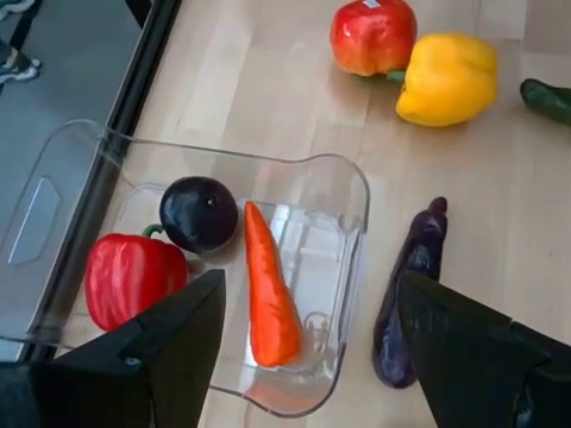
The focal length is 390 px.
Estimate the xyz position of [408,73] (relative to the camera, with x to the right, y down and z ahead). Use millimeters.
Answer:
(105, -121, 331)

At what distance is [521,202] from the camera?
0.34 metres

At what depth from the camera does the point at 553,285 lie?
0.32 meters

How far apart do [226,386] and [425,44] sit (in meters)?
0.33

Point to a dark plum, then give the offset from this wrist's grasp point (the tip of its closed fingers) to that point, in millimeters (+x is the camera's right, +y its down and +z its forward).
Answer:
[198,213], offset (-80, -21, 205)

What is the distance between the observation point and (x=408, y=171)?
36.3 cm

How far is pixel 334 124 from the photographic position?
38.8cm

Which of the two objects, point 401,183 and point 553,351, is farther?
point 401,183

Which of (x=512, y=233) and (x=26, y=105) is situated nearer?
(x=512, y=233)

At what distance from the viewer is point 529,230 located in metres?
0.33

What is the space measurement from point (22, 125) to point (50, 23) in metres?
0.51

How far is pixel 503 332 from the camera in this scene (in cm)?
6.9

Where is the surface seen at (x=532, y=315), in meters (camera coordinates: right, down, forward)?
(0.201, 0.083, 0.313)

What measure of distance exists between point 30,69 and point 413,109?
70.66 inches

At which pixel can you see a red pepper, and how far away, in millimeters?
[132,276], 292 millimeters

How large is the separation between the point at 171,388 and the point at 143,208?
345 mm

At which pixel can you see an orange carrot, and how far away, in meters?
(268, 289), 0.315 meters

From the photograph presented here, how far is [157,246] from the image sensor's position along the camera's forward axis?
0.31 metres

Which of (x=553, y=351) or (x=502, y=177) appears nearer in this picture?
(x=553, y=351)

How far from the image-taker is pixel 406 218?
1.150 ft
